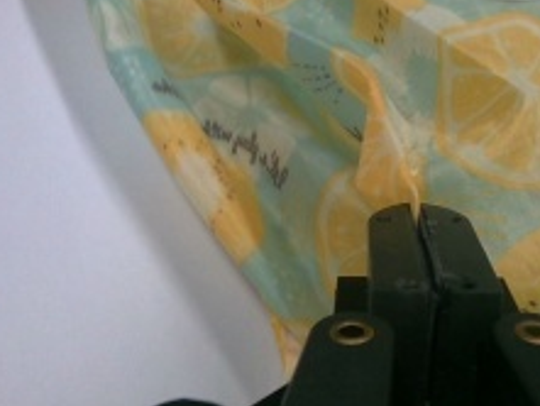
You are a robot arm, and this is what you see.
Tell me the distance between the spot at pixel (460, 331) and the bag seen at (487, 128).
approximately 6.5 centimetres

Please report the distance between the lens and the bag seen at (487, 128).
approximately 12.0 centimetres

Find the distance between the spot at pixel (414, 365) and the camera.
approximately 7.5 centimetres

Tell me the distance from the viewpoint to the spot at pixel (86, 86).
approximately 18.8 centimetres

If I'm looking through this camera, how far away is the spot at pixel (3, 262)?
approximately 15.1 centimetres

Please tell me the depth of the spot at pixel (128, 84) as seen from the camera.
approximately 15.4 centimetres

